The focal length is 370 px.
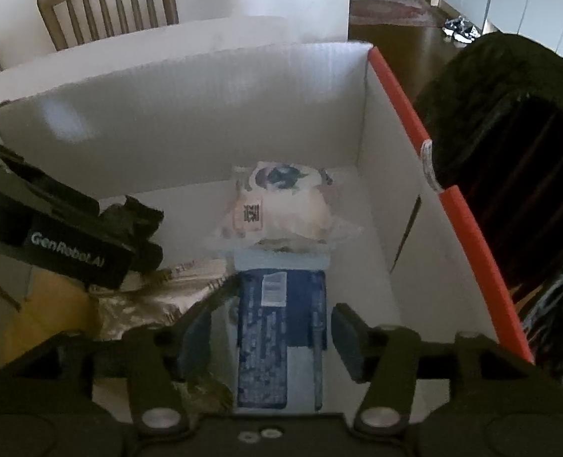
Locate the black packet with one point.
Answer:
(136, 213)

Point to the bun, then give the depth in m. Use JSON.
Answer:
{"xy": [281, 203], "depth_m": 0.197}

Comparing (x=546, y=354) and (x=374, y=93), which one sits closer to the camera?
(x=374, y=93)

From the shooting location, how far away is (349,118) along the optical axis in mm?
247

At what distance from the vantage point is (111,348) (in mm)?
79

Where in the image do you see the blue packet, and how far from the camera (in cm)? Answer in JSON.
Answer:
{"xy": [281, 328], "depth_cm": 14.7}

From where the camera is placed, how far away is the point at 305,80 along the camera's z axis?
22.2 centimetres

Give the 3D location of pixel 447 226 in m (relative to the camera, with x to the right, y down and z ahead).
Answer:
(0.068, -0.001, 0.141)

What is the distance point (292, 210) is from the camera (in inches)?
7.64

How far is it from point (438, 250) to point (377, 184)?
0.294ft

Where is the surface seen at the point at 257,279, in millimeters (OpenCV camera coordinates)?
(-11, 22, 159)

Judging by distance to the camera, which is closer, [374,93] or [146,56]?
[374,93]

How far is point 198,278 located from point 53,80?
434 millimetres

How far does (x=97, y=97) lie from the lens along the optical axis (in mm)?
209

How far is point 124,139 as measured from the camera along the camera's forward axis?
9.37 inches

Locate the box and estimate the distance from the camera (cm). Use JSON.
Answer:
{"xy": [181, 123], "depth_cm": 23.7}

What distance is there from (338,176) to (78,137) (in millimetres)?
196

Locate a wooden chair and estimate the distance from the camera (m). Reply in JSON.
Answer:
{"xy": [111, 4], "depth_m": 0.929}

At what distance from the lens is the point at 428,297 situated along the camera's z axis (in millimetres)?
168

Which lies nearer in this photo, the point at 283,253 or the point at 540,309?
the point at 283,253

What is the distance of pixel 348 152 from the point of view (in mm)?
273

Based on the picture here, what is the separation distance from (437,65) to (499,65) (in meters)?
1.684
